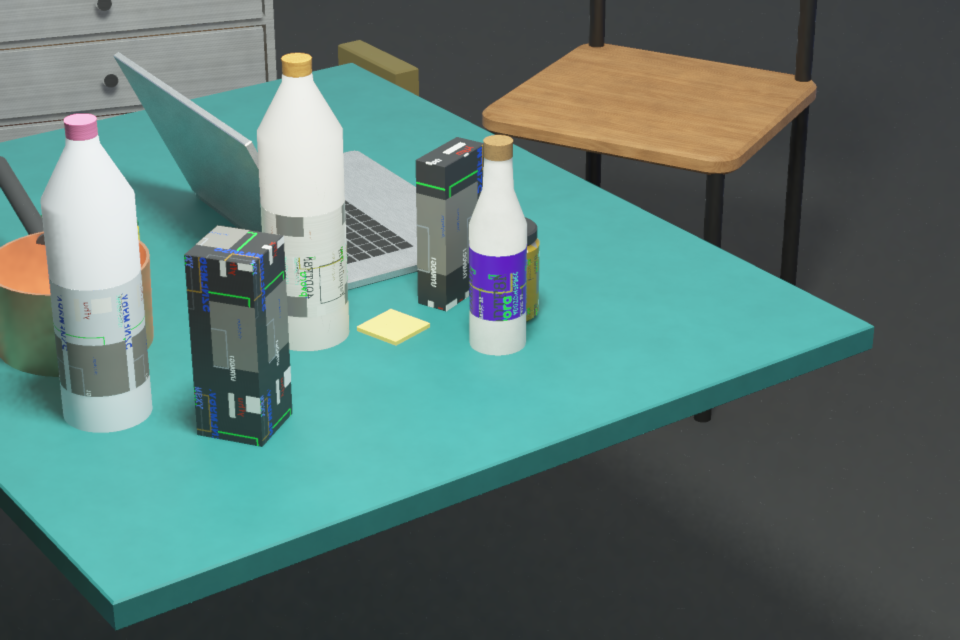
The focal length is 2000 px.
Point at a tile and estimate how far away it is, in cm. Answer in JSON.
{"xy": [393, 327], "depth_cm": 216.6}
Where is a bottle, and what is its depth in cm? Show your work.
Location: (95, 286)
Edge pixels: (78, 114), (112, 431)
Apparent span = √((112 − 78)² + (431 − 114)²) = 319 px
True span ≈ 31.8 cm
Depth = focal length × true span / apparent span = 2000 × 31.8 / 319 = 199.4 cm
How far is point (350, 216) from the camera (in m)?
2.414
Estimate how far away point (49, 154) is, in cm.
263.1
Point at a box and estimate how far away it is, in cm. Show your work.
Location: (446, 220)
Edge pixels: (449, 141), (449, 308)
Apparent span = 308 − 141 = 167 px
True span ≈ 18.4 cm
Depth = focal length × true span / apparent span = 2000 × 18.4 / 167 = 220.4 cm
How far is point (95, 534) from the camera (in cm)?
180.5
